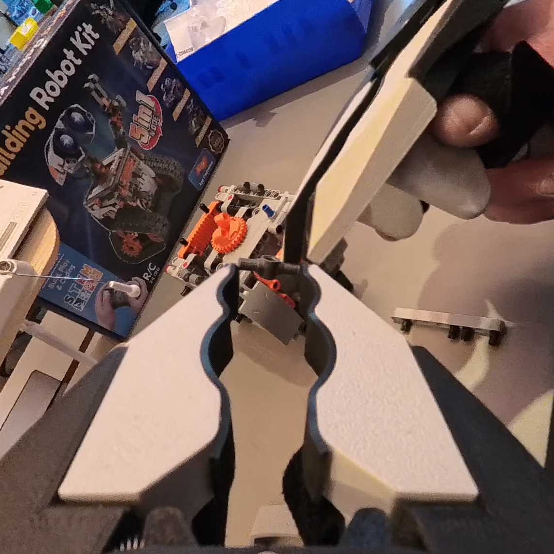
**What's the depth of the kit box at column 108, row 126 in this frame, in centimeters? Answer in JSON.**
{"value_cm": 43.0}

**Say whether pixel column 190, row 33 sits closer to the lens than pixel column 390, row 164 does. Answer in JSON.**
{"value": false}

**Out of pixel column 394, row 170 and pixel column 182, row 4, which is closer in? Answer in JSON.**
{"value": "pixel column 394, row 170"}

**Tell me how far into the scene pixel column 67, row 548 sits, measured from the camera. Use centimeters. Answer in JSON.**
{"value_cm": 5.2}

**please estimate depth for pixel column 468, row 428
Use centimeters. Answer in JSON.**
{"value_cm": 7.2}

**Tell me how far into the scene pixel column 404, row 372 sits, measured from the camera. Use centimeters. Answer in JSON.**
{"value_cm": 8.5}

